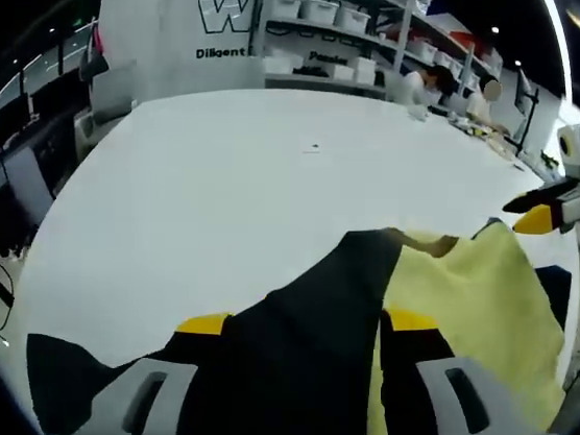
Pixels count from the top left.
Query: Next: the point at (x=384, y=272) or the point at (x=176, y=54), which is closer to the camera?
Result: The point at (x=384, y=272).
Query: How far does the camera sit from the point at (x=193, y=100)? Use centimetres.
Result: ~61 centimetres.
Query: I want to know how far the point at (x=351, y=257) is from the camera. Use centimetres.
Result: ~19 centimetres.
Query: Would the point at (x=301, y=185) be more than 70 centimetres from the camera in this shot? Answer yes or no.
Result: No.
